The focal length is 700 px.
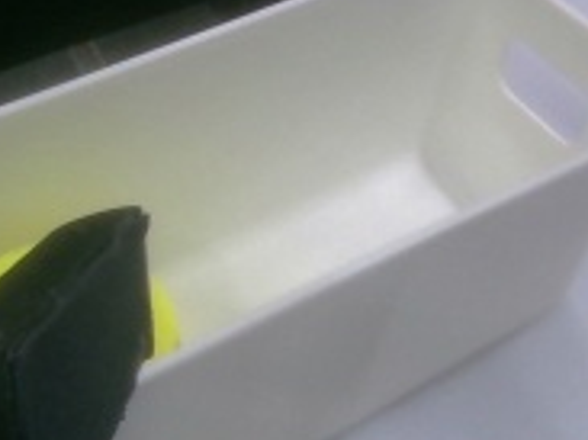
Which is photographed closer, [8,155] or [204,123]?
[8,155]

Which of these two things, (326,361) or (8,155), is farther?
(8,155)

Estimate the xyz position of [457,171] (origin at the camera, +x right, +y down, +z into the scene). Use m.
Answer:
(0.065, -0.019, 0.270)

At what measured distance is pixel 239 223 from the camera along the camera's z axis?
0.846 feet

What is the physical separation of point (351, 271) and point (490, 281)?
5.9cm

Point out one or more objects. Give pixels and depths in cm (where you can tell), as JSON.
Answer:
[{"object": "ball", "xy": [165, 309]}, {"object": "bin", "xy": [342, 200], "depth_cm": 27.4}]

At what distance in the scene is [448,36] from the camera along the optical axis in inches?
9.50

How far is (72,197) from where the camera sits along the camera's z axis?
0.702ft

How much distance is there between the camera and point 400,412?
8.92 inches

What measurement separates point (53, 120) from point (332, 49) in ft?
0.290

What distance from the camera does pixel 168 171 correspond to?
225 millimetres

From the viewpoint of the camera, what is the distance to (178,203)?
23.6 centimetres

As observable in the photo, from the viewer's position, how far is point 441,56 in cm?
24.8

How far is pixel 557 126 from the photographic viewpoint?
299 millimetres

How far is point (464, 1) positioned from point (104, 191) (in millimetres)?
133

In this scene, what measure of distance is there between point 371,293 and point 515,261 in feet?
0.178

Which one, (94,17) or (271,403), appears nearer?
(271,403)

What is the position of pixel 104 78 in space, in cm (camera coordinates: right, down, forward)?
(-5.2, -3.9, 19.6)
